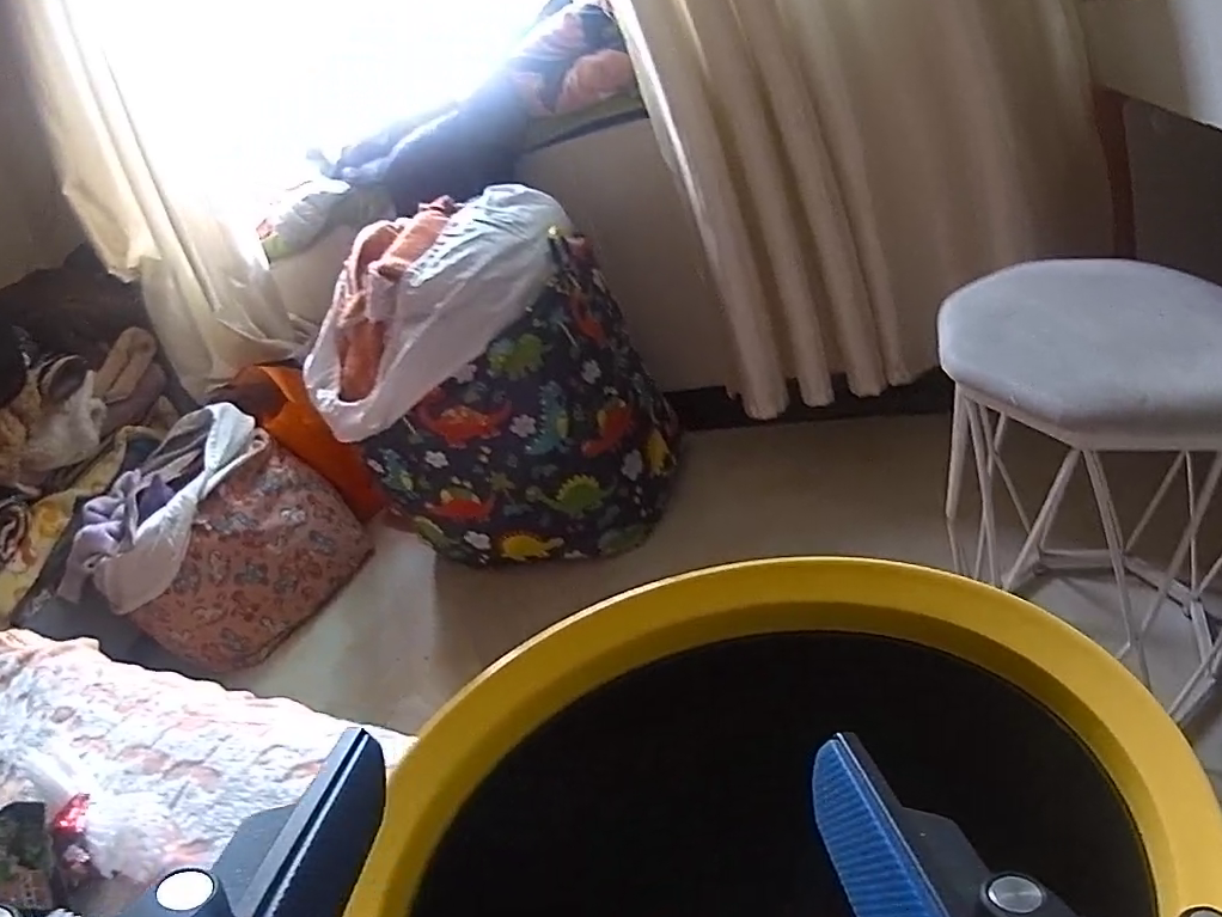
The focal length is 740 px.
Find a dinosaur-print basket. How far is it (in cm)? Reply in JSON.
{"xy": [542, 451], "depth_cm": 110.1}
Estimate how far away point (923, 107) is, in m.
0.836
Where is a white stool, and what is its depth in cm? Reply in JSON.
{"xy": [1099, 354], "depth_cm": 46.9}
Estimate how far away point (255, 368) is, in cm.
151.1
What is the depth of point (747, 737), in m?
0.278
